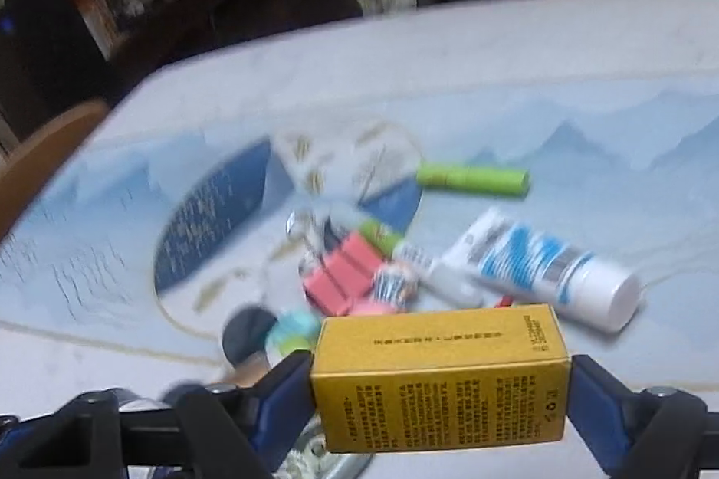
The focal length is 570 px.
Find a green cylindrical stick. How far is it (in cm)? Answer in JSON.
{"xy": [474, 179], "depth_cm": 40.2}
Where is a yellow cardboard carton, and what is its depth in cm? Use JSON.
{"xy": [439, 380], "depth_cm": 12.5}
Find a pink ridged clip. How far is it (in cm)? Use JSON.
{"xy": [342, 275], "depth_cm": 36.2}
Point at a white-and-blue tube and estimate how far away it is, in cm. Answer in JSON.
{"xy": [537, 267], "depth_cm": 31.6}
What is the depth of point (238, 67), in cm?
69.7
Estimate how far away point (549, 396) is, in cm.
12.7
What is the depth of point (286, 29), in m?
2.925
